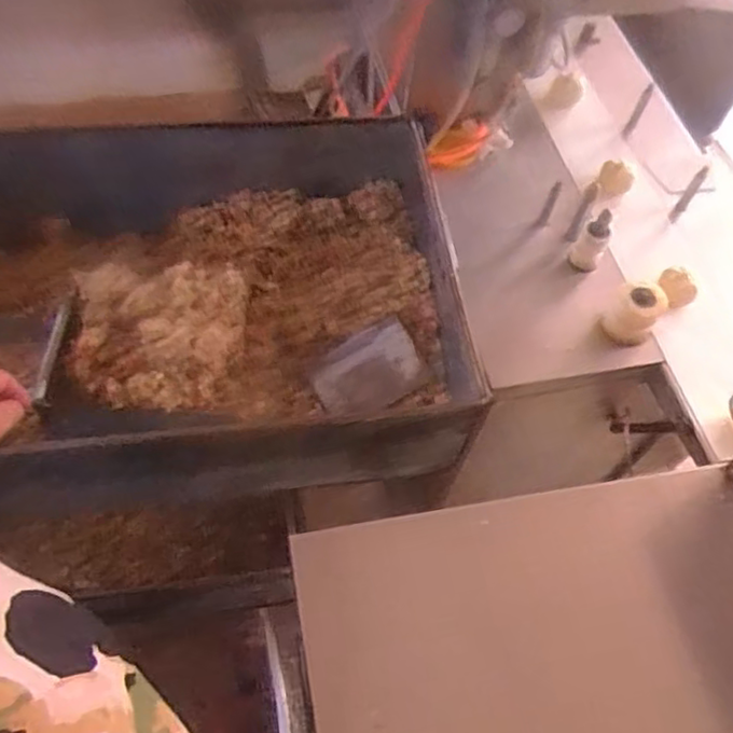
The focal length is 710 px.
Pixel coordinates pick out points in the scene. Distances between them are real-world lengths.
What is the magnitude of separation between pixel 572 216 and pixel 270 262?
51.3 centimetres

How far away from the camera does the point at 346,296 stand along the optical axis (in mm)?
935

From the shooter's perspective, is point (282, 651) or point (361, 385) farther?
point (282, 651)

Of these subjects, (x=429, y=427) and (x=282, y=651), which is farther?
(x=282, y=651)

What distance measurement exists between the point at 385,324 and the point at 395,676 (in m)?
0.444

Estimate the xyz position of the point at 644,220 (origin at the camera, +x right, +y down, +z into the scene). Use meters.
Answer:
(0.481, -0.253, 1.221)

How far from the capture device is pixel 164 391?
761 millimetres

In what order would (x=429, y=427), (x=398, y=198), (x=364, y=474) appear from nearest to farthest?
1. (x=429, y=427)
2. (x=364, y=474)
3. (x=398, y=198)

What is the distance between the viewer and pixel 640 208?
122.0 centimetres

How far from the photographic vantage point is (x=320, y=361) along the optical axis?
0.911 meters

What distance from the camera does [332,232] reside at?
40.28 inches

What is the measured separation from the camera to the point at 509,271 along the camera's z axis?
1.115 m

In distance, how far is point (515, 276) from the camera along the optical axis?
1.119m

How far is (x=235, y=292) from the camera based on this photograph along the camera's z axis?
85.4 centimetres

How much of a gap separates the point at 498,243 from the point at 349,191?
0.843 ft

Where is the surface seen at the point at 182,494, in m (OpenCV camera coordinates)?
(-0.212, 0.148, 0.815)

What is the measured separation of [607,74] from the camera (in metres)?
1.592

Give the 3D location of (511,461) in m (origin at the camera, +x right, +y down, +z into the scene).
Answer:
(0.247, 0.162, 1.201)

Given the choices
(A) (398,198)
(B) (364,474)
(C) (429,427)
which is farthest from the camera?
(A) (398,198)

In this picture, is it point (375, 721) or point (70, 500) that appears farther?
point (70, 500)

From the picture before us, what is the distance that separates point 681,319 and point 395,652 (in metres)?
0.857

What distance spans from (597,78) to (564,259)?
0.670 m

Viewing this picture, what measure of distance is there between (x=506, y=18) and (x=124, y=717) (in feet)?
3.333
